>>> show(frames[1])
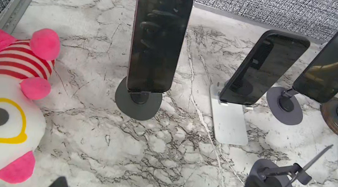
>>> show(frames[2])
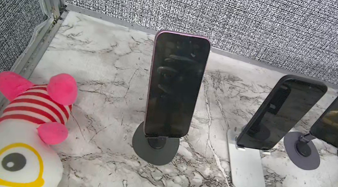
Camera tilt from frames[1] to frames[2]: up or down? up
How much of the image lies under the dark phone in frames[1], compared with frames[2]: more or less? more
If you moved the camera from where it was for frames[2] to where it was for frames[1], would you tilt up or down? down
